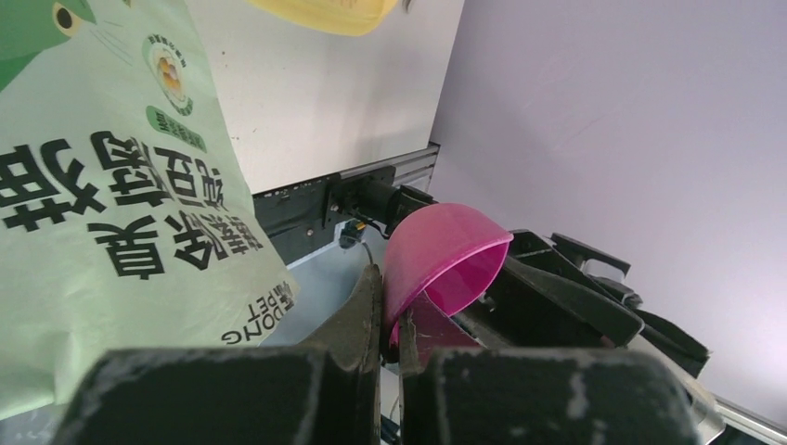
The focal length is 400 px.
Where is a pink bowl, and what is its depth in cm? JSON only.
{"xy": [446, 250], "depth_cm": 10.7}
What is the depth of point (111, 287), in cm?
14.3
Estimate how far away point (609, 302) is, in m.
0.250
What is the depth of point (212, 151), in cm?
21.6
